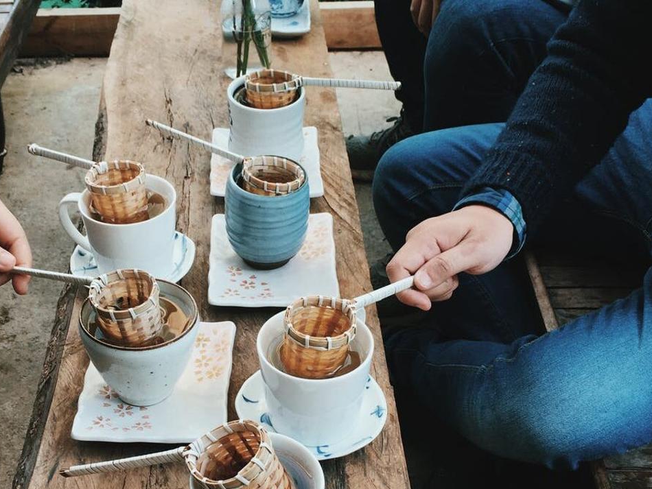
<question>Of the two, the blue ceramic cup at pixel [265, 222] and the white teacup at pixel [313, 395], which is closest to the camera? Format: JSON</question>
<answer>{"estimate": "white teacup"}</answer>
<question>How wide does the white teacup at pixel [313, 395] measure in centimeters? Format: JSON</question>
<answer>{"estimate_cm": 8.9}</answer>
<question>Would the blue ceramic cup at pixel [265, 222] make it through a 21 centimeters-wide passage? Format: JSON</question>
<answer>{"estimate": true}</answer>
